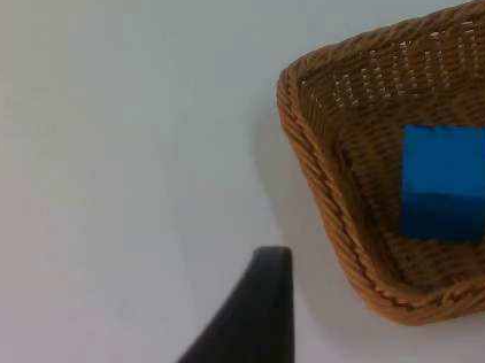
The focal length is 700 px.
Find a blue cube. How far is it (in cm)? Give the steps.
Position in the image: (448, 174)
Edges: (445, 240), (450, 127)
Size in pixels = sqrt((450 - 445)**2 + (240 - 127)**2) = 113 px
Real size ~ 6.8 cm
Depth = focal length * real size / size in pixels = 700 * 6.8 / 113 = 42.1 cm
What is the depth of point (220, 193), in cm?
46.8
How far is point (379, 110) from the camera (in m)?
0.49
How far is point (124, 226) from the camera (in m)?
0.46
